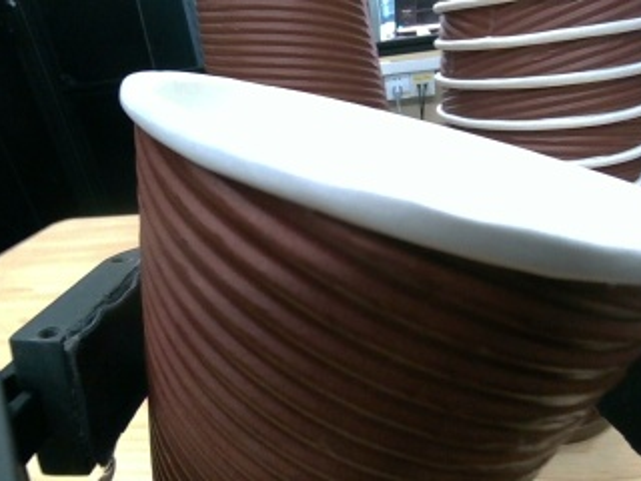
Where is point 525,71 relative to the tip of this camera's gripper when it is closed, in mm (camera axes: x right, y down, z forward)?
(65, -67, 42)

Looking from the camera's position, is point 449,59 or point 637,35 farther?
point 449,59

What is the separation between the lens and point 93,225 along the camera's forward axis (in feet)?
2.052

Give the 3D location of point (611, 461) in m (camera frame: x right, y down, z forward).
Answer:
(0.134, 0.102, 0.199)

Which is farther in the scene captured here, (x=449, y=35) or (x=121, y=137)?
(x=121, y=137)

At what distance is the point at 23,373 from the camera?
0.061 meters

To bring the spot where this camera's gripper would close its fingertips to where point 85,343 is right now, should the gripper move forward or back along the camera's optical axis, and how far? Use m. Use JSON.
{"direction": "back", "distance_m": 0.049}

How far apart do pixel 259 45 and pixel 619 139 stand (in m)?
0.138

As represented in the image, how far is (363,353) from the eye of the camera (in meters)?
0.045

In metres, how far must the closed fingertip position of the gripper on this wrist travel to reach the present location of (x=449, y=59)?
0.109

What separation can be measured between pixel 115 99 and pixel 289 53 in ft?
4.596

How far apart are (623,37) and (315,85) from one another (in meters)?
0.106

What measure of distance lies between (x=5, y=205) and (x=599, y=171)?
4.762ft

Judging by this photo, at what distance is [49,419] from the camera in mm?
63

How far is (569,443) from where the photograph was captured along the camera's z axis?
0.210m

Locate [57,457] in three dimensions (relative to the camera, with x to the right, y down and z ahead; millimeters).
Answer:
(-40, 33, 66)

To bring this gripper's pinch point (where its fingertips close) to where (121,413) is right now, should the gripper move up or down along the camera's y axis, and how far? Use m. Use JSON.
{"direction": "down", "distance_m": 0.023}

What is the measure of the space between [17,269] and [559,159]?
0.580m

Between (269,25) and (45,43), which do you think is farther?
(45,43)

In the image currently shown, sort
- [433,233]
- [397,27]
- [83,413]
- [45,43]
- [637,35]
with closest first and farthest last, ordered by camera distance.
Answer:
[433,233] < [83,413] < [637,35] < [45,43] < [397,27]

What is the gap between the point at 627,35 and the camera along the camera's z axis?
144 mm

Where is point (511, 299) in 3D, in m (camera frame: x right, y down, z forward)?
(0.019, 0.006, 0.043)

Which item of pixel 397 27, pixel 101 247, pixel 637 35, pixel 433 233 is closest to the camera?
pixel 433 233

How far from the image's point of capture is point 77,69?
133.7 centimetres

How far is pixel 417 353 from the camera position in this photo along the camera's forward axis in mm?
45

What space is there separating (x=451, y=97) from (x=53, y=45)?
151.0 centimetres

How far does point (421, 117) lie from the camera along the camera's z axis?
158.2 centimetres
